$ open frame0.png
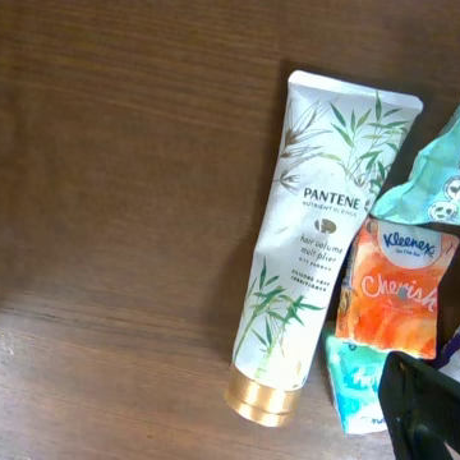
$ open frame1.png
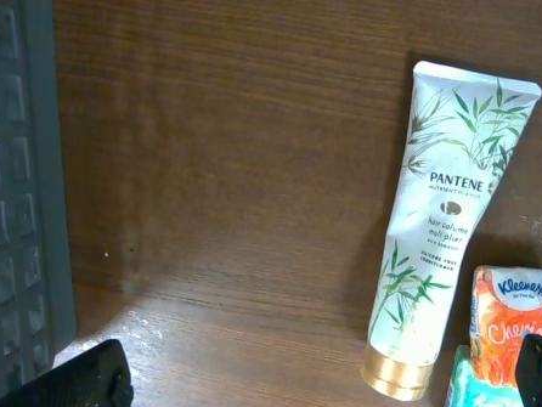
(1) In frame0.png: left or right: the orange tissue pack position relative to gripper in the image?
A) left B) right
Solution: B)
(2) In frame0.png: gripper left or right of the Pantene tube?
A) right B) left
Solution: B)
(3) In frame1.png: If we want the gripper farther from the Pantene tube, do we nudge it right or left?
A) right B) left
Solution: B)
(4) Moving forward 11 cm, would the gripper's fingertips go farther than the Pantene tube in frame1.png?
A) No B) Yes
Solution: A)
